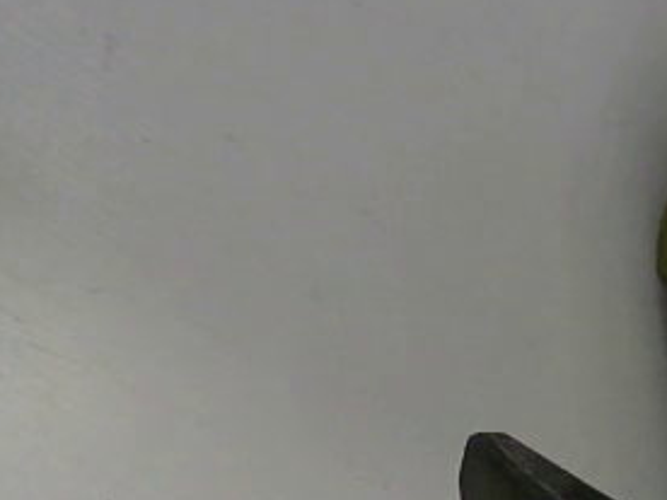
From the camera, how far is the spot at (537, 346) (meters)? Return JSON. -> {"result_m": 0.464}
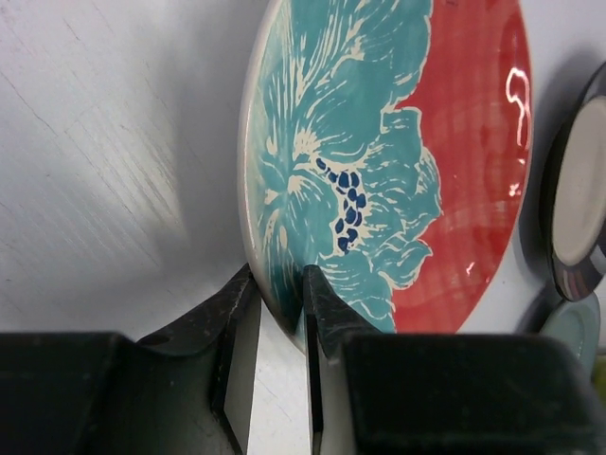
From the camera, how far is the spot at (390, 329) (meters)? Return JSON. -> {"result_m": 0.196}
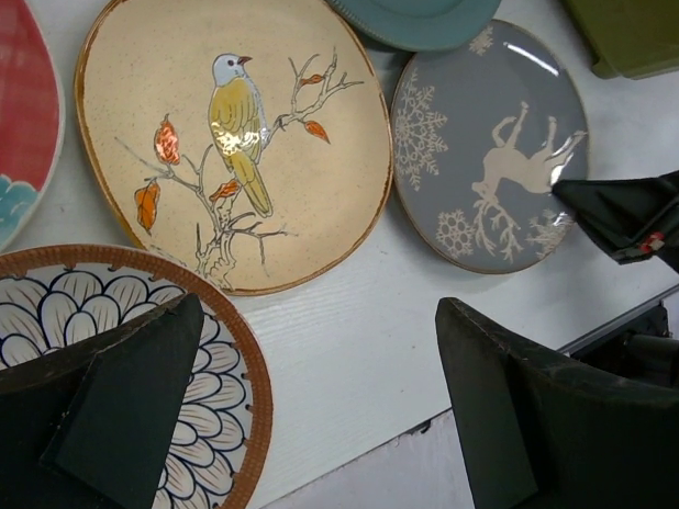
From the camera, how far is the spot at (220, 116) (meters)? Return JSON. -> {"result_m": 0.267}
